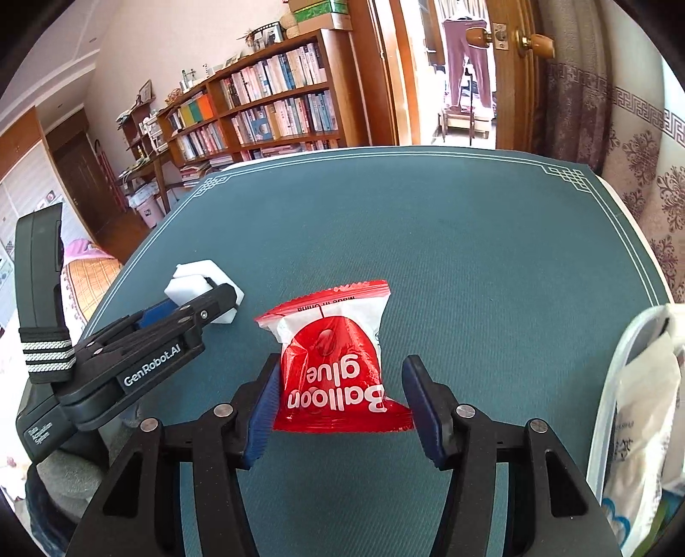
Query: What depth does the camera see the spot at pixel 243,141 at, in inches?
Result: 52.9
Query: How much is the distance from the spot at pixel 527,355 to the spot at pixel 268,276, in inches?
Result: 8.8
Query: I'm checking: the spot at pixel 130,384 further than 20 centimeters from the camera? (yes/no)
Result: no
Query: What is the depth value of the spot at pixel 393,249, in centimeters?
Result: 22.7
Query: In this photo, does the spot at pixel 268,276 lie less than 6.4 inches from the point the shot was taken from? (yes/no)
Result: no
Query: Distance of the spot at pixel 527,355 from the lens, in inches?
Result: 5.5
